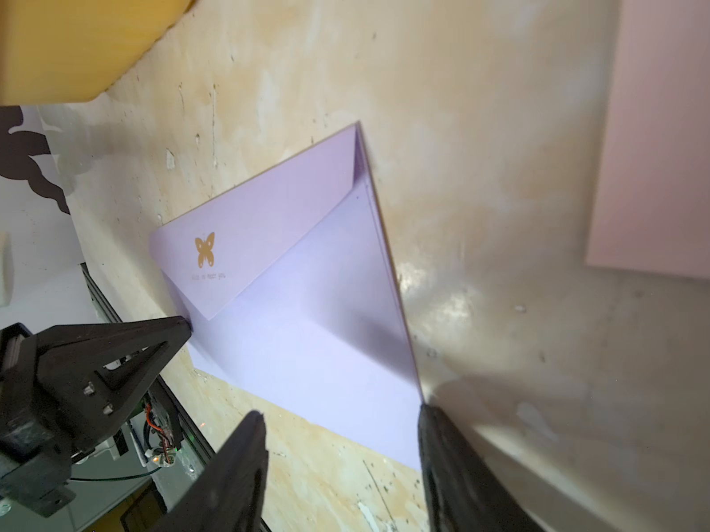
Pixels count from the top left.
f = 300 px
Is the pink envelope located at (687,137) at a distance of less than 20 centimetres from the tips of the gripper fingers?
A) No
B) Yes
B)
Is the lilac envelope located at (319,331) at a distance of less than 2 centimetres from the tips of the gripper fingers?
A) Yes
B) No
B)
